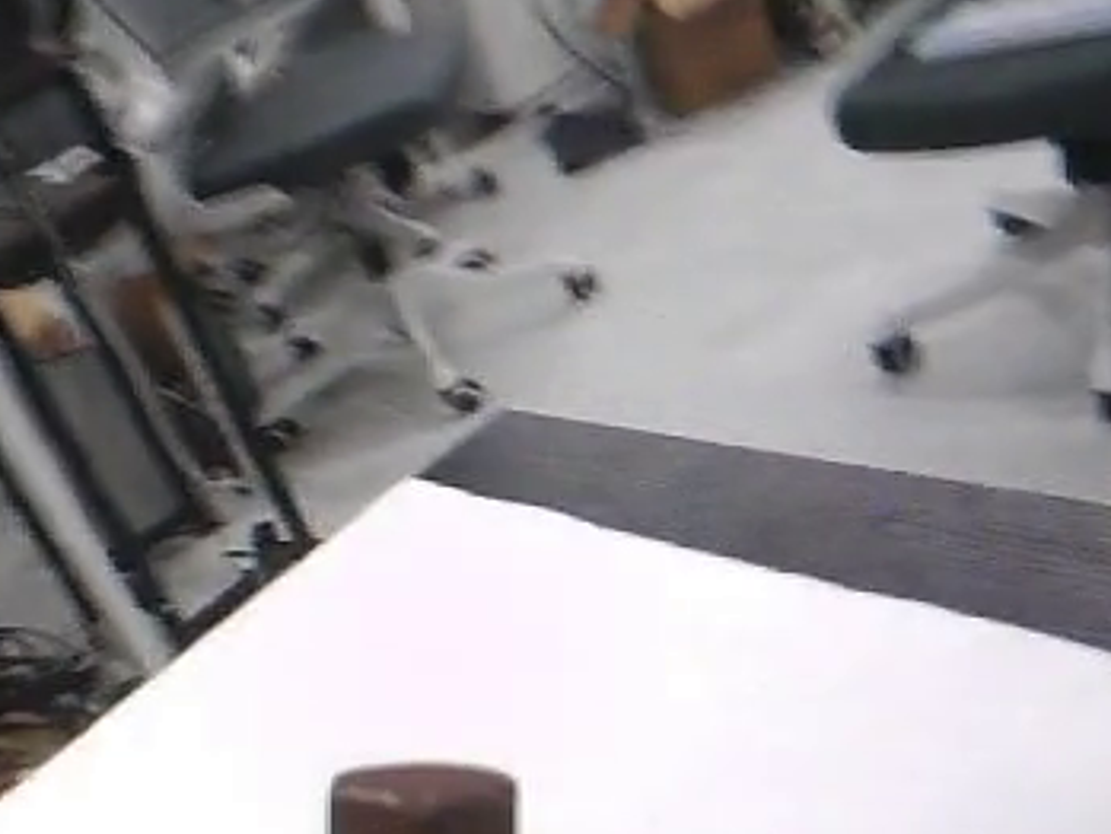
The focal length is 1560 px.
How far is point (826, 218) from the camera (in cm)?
265.2
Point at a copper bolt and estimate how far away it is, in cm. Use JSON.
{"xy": [421, 829], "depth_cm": 10.8}
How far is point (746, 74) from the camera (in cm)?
328.4
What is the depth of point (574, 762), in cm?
58.8
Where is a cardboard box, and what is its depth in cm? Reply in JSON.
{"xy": [689, 14], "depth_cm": 318.6}
